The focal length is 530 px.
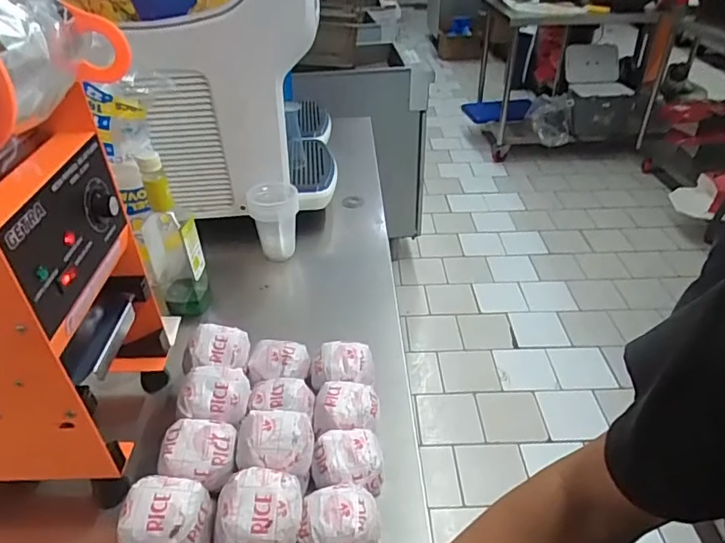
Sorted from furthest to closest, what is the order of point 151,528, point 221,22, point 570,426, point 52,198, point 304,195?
point 570,426, point 304,195, point 221,22, point 151,528, point 52,198

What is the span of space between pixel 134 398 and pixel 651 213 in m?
1.553

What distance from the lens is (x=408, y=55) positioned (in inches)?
54.32

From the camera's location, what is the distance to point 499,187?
6.519 ft

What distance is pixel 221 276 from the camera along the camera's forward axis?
1062mm

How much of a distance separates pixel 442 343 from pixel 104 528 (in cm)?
122.3

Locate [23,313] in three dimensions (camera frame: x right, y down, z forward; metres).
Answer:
(-0.274, 0.034, 0.425)

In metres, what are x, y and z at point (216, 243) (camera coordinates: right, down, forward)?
(-0.281, -0.054, 1.014)

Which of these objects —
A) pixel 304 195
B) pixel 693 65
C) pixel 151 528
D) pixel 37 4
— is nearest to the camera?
pixel 37 4

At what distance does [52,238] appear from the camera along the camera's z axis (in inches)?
17.83

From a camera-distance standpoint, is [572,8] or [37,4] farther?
[572,8]

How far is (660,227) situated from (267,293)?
50.54 inches

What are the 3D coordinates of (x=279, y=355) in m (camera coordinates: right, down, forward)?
(-0.111, 0.112, 0.704)

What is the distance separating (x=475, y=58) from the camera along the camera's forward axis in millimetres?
2179

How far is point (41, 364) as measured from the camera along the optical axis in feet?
1.519

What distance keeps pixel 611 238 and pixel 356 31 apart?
1.009 metres

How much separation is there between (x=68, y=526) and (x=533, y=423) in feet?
3.839

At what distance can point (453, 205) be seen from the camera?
2.052 m

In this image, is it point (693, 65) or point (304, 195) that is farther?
point (693, 65)

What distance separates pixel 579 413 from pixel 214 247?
105.8cm

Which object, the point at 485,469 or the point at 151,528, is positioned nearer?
the point at 151,528

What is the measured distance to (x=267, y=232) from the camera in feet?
3.029

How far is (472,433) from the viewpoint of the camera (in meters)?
1.498
